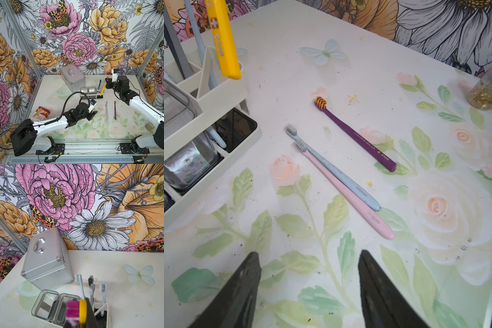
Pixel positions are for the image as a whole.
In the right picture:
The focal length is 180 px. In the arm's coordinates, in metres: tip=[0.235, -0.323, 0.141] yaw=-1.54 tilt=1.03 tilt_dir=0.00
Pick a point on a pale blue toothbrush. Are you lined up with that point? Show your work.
Pale blue toothbrush: pixel (332, 167)
Going straight down, the gripper lands at: (306, 273)
Offset right in the picture ≈ 0.038 m
Offset up in the picture ≈ 0.131 m
Picture right, in the arm's axes = (cos(yaw), sin(yaw)) = (cos(-1.54), sin(-1.54)) = (0.031, -1.000)
Picture up, in the arm's axes = (-sin(yaw), cos(yaw)) = (1.000, 0.031)
Move = offset right × picture right + offset up × picture up = 0.038 × (0.031, -1.000) + 0.131 × (1.000, 0.031) = (0.132, -0.034) m
Target = tip + move = (0.235, -0.323) + (0.132, -0.034) = (0.367, -0.357) m
Distance to move = √(0.132² + (-0.034)²) = 0.136 m
Lined up (within 0.02 m)? 0.136 ≥ 0.02, so no
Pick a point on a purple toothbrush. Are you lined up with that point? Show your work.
Purple toothbrush: pixel (354, 133)
Going straight down, the gripper lands at: (306, 273)
Offset right in the picture ≈ 0.082 m
Offset up in the picture ≈ 0.193 m
Picture right, in the arm's axes = (cos(yaw), sin(yaw)) = (cos(-1.54), sin(-1.54)) = (0.031, -1.000)
Picture up, in the arm's axes = (-sin(yaw), cos(yaw)) = (1.000, 0.031)
Move = offset right × picture right + offset up × picture up = 0.082 × (0.031, -1.000) + 0.193 × (1.000, 0.031) = (0.196, -0.076) m
Target = tip + move = (0.235, -0.323) + (0.196, -0.076) = (0.431, -0.399) m
Distance to move = √(0.196² + (-0.076)²) = 0.210 m
Lined up (within 0.02 m)? 0.210 ≥ 0.02, so no
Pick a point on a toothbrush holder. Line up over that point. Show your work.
Toothbrush holder: pixel (224, 99)
Going straight down, the gripper lands at: (306, 273)
Offset right in the picture ≈ -0.095 m
Offset up in the picture ≈ 0.157 m
Picture right, in the arm's axes = (cos(yaw), sin(yaw)) = (cos(-1.54), sin(-1.54)) = (0.031, -1.000)
Picture up, in the arm's axes = (-sin(yaw), cos(yaw)) = (1.000, 0.031)
Move = offset right × picture right + offset up × picture up = -0.095 × (0.031, -1.000) + 0.157 × (1.000, 0.031) = (0.154, 0.100) m
Target = tip + move = (0.235, -0.323) + (0.154, 0.100) = (0.389, -0.223) m
Distance to move = √(0.154² + 0.100²) = 0.184 m
Lined up before moving (within 0.02 m)? 0.184 ≥ 0.02, so no
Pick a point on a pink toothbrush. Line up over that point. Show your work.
Pink toothbrush: pixel (348, 193)
Going straight down, the gripper lands at: (306, 273)
Offset right in the picture ≈ 0.059 m
Offset up in the picture ≈ 0.091 m
Picture right, in the arm's axes = (cos(yaw), sin(yaw)) = (cos(-1.54), sin(-1.54)) = (0.031, -1.000)
Picture up, in the arm's axes = (-sin(yaw), cos(yaw)) = (1.000, 0.031)
Move = offset right × picture right + offset up × picture up = 0.059 × (0.031, -1.000) + 0.091 × (1.000, 0.031) = (0.093, -0.056) m
Target = tip + move = (0.235, -0.323) + (0.093, -0.056) = (0.328, -0.379) m
Distance to move = √(0.093² + (-0.056)²) = 0.109 m
Lined up before moving (within 0.02 m)? 0.109 ≥ 0.02, so no
